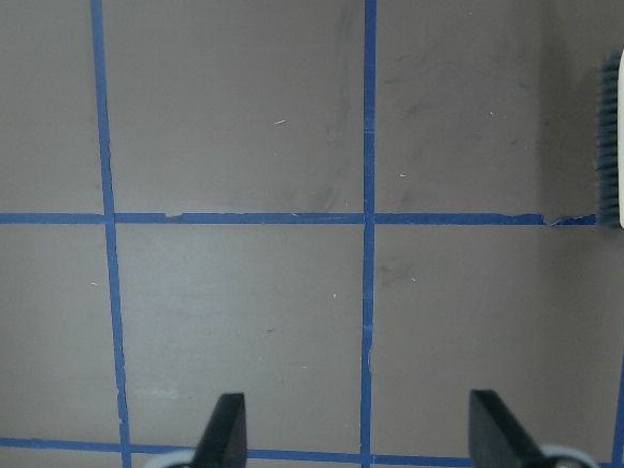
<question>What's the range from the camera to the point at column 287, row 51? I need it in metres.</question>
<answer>Around 0.44 metres.</answer>
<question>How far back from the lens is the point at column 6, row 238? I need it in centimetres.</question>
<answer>Around 49 centimetres.</answer>
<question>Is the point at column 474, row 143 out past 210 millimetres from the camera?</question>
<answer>Yes.</answer>
